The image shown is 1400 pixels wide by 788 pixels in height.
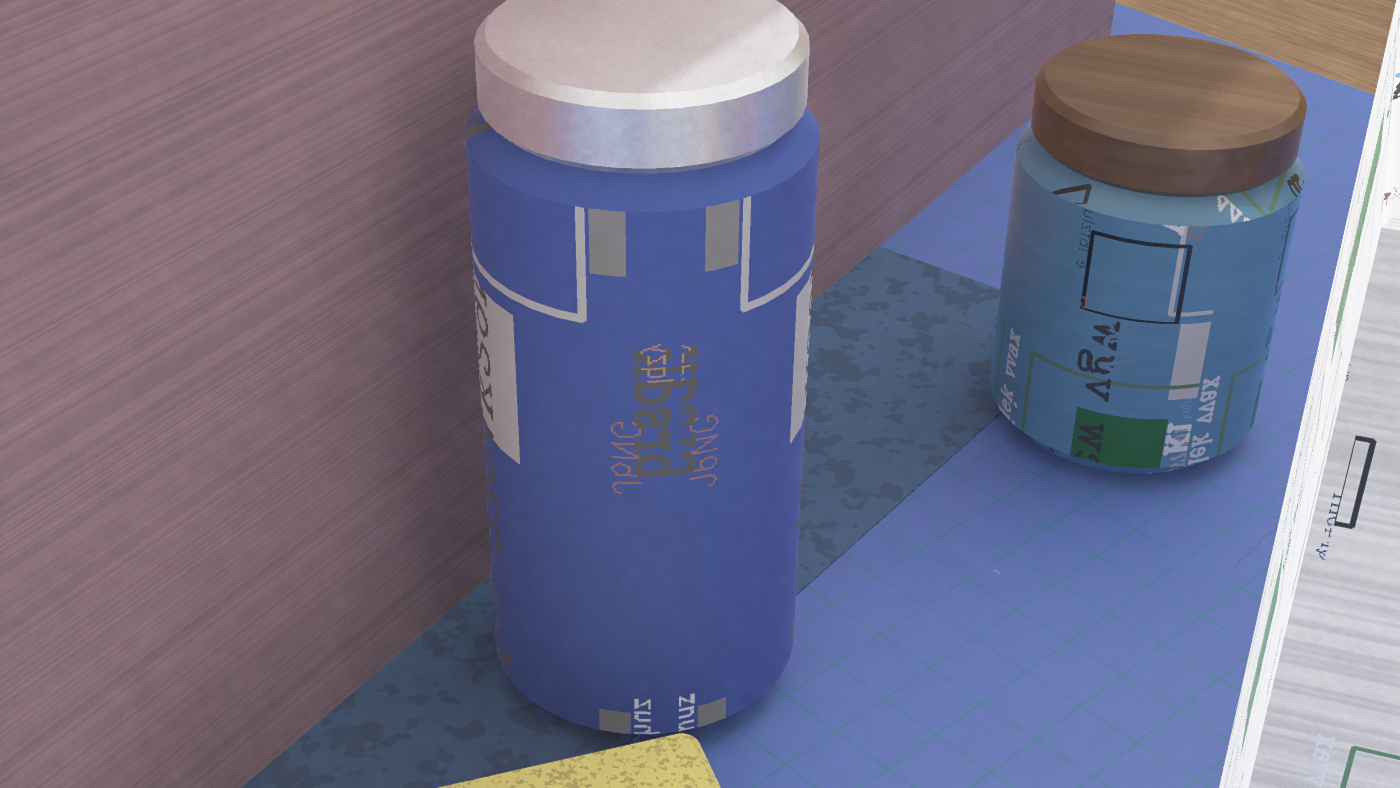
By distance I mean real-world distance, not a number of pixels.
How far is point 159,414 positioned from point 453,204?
8.2 cm

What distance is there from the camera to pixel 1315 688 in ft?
0.622

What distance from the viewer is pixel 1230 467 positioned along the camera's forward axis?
0.488 meters

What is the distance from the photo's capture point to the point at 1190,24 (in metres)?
2.599

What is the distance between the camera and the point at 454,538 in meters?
0.429

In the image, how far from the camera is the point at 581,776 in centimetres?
35.1

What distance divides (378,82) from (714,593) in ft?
0.388

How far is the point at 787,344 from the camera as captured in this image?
360 millimetres

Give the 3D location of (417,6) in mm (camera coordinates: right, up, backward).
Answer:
(-53, 73, -360)

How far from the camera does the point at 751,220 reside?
0.336 meters

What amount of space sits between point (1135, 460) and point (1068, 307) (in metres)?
0.044

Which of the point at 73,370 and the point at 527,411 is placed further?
the point at 527,411

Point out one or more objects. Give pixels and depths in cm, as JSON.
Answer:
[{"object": "jar", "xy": [1146, 250], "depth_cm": 44.3}]

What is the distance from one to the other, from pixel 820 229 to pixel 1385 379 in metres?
0.377

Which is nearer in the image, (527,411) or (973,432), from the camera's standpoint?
(527,411)

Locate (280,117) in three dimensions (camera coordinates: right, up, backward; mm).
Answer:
(-74, 49, -337)

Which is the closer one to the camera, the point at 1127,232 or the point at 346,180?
the point at 346,180

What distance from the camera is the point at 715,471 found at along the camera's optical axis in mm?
362
